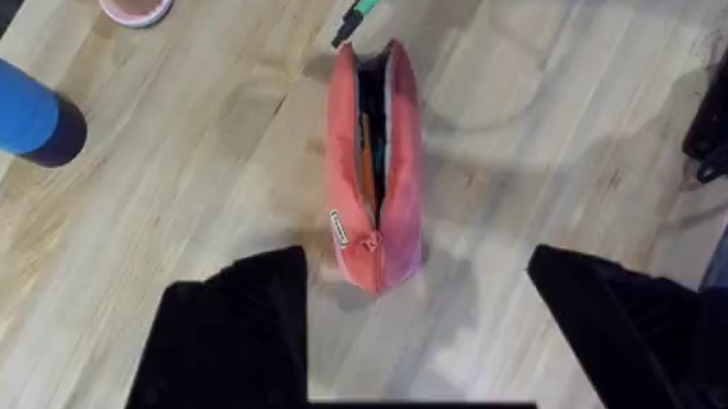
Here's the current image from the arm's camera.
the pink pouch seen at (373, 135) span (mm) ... 224
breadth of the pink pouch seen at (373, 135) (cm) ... 8.4
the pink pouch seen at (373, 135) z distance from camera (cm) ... 46.3
